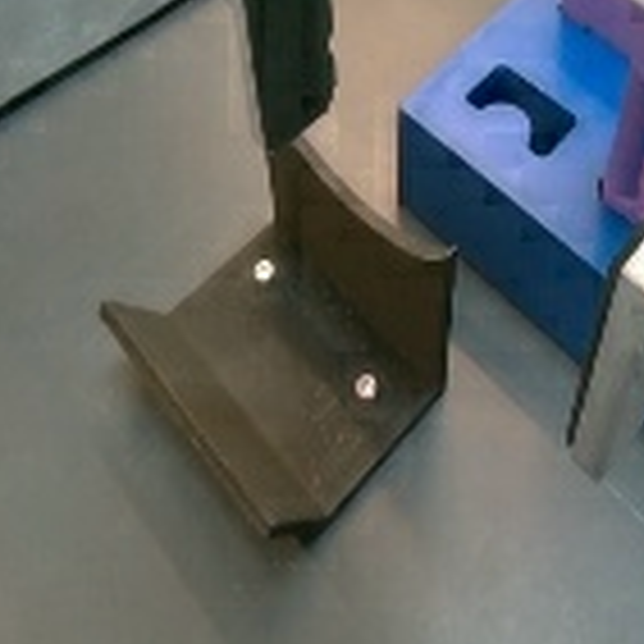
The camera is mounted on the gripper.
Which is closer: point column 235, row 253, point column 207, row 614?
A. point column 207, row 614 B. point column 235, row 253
A. point column 207, row 614
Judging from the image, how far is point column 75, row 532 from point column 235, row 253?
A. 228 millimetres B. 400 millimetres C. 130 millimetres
C. 130 millimetres
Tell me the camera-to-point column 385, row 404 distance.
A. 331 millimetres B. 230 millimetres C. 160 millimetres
A. 331 millimetres
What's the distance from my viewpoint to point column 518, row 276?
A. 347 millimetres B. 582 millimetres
A. 347 millimetres
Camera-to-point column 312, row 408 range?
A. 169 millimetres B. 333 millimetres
B. 333 millimetres
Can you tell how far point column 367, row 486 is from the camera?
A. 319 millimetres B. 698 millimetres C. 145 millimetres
A. 319 millimetres
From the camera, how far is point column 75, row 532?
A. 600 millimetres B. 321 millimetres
B. 321 millimetres
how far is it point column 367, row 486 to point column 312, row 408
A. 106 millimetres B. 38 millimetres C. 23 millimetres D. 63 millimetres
B. 38 millimetres
